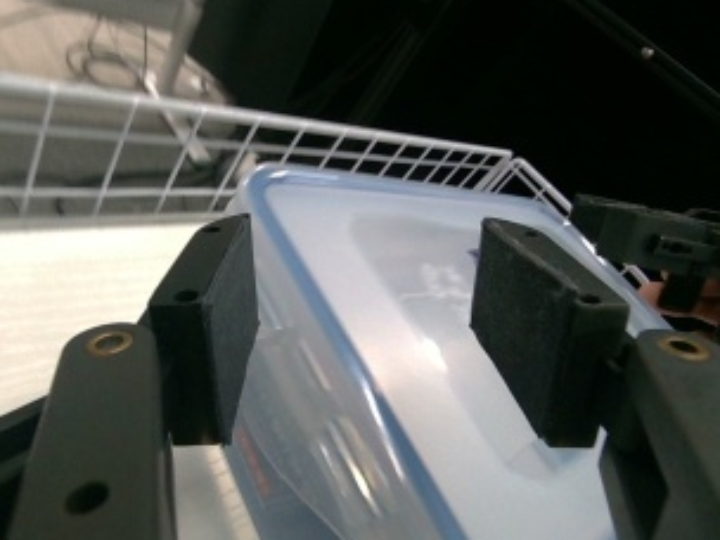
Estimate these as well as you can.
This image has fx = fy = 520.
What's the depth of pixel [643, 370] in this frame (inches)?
2.8 inches.
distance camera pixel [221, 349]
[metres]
0.084 metres.
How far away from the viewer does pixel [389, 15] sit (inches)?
58.3 inches.
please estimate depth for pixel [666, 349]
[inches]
3.0 inches.
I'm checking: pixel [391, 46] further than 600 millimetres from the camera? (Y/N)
Y.
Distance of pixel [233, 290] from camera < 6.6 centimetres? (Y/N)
N.
